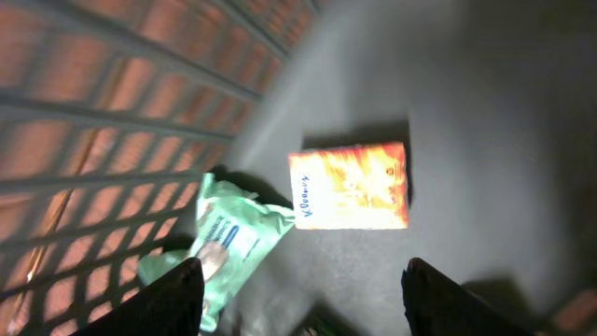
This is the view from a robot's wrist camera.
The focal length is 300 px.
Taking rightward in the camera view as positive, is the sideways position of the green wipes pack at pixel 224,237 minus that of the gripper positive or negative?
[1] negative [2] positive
1
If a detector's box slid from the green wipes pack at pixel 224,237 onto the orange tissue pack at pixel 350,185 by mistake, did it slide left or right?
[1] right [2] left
1
